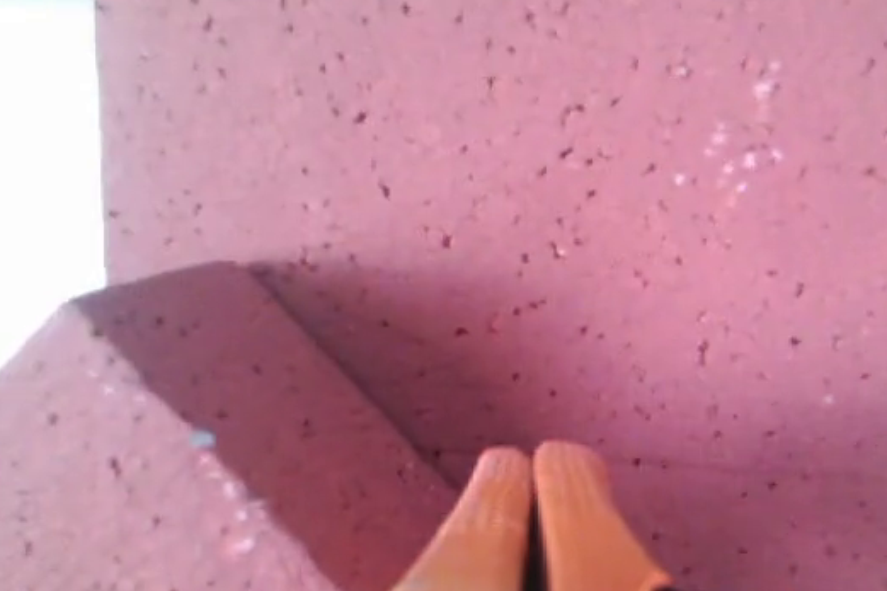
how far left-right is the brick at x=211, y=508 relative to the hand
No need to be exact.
Probably 2 in to the left.
